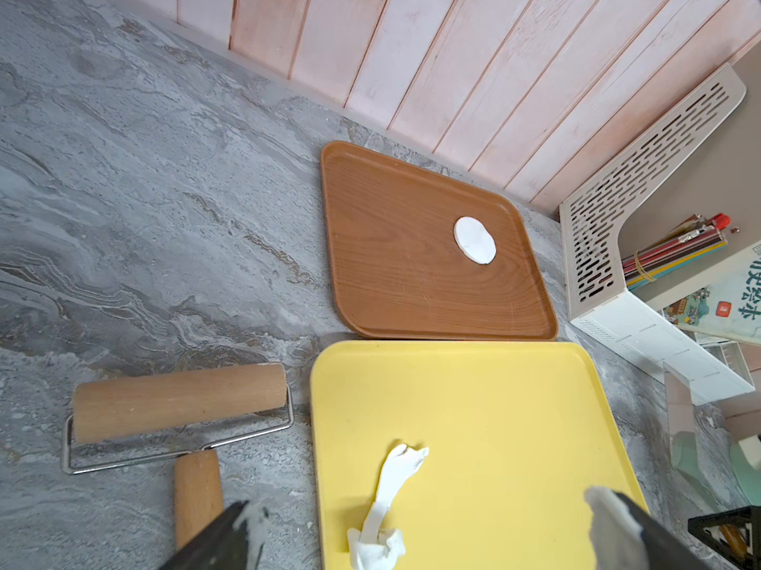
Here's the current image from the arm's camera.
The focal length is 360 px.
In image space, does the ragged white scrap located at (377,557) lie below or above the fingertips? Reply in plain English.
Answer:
The ragged white scrap located at (377,557) appears below the fingertips in the picture.
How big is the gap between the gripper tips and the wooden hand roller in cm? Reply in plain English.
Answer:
Estimated at 18.3 cm.
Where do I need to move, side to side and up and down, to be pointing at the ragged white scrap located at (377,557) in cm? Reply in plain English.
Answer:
It needs 3.1 cm to the left and 14.0 cm down.
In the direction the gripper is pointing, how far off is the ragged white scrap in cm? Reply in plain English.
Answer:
Looks like 6.9 cm.
